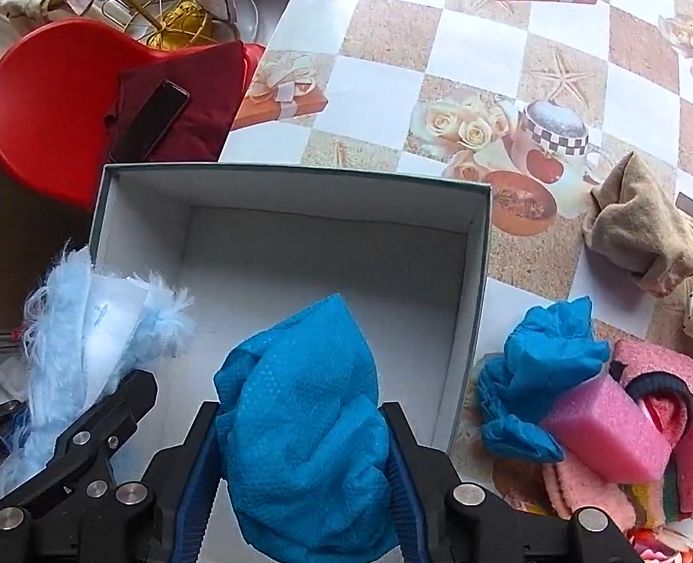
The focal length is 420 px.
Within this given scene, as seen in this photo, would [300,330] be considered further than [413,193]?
No

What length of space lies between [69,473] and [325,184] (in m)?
0.165

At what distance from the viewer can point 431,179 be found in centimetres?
17.3

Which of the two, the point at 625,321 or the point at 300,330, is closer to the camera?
the point at 300,330

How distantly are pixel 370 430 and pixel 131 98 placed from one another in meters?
0.715

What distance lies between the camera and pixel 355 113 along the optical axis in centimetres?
28.1

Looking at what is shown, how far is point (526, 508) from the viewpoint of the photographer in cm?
21.3

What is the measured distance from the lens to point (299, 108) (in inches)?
11.39

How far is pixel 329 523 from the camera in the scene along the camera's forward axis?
83 millimetres

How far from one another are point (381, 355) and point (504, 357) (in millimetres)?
78

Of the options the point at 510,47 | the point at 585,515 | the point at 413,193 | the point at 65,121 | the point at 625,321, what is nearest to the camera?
the point at 585,515

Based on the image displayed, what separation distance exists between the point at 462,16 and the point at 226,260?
25.6 cm

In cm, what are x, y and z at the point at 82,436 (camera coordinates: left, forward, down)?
(9.0, 11.8, 5.3)

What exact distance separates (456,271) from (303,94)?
16.6 centimetres

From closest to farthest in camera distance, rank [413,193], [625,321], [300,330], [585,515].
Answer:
[585,515]
[300,330]
[413,193]
[625,321]

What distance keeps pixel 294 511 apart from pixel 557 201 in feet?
0.811

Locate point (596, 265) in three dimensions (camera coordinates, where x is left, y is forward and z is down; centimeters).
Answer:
(-16.3, 24.2, -1.2)

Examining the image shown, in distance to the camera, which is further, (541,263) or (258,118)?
(258,118)

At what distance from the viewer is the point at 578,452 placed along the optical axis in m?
0.198

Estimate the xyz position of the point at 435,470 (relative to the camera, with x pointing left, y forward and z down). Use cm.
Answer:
(-2.0, 8.2, 3.9)

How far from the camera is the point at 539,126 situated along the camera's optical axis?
255 millimetres

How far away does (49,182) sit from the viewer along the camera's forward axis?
517 mm

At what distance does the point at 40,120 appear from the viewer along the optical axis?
495mm
